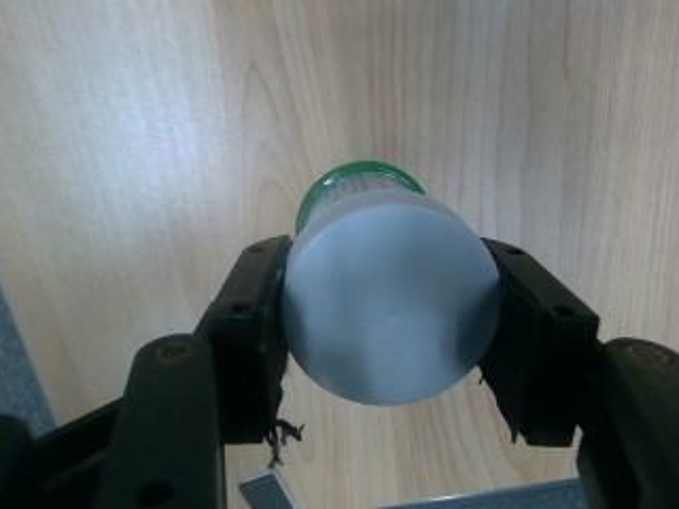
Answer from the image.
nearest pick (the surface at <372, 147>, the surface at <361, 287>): The surface at <361, 287>
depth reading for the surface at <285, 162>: 0.196 m
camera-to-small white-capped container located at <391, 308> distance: 0.082 m
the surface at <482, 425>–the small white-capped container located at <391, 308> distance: 0.207 m
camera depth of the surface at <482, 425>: 0.256 m
